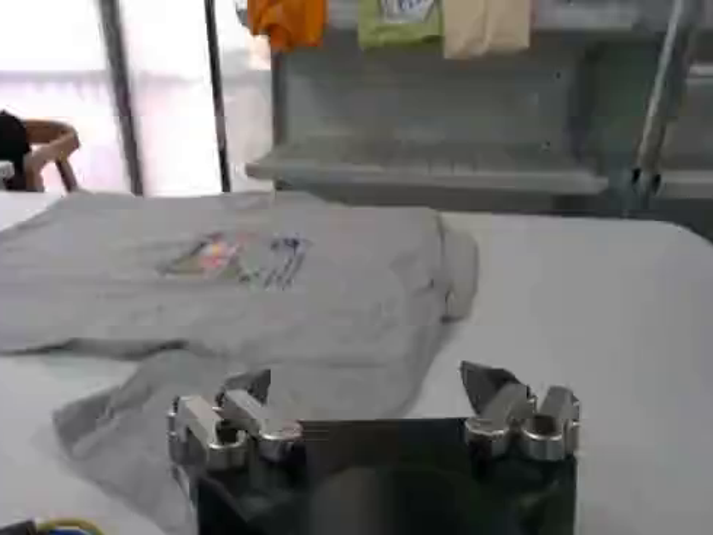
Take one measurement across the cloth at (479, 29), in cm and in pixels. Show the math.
True size ≈ 18.6 cm
Edge pixels: (444, 29), (530, 29)
Size in pixels = 530 − 444 = 86 px
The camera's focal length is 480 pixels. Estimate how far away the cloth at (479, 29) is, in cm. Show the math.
Depth = focal length × true size ÷ size in pixels = 480 × 18.6 ÷ 86 = 103.8 cm
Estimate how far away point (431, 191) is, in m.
1.532
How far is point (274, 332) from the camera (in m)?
0.387
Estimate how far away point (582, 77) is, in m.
1.365
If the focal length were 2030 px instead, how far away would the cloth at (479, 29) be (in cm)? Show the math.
Depth = focal length × true size ÷ size in pixels = 2030 × 18.6 ÷ 86 = 439.0 cm
